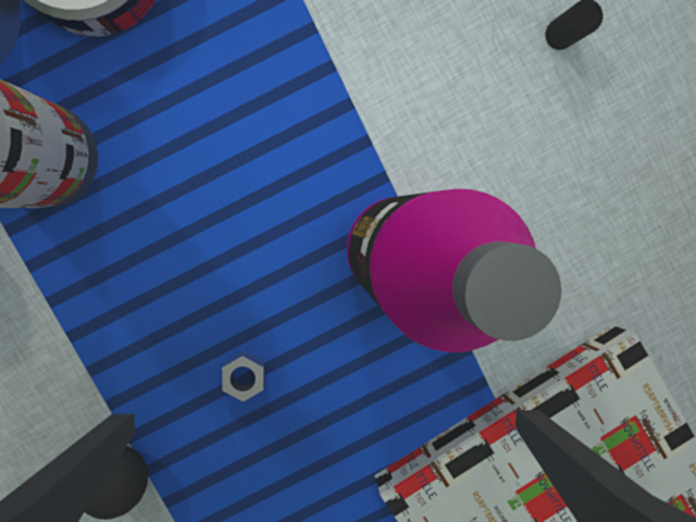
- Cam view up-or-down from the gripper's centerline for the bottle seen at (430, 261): Up
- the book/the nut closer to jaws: The nut
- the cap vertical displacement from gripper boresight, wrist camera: Up by 16.0 cm
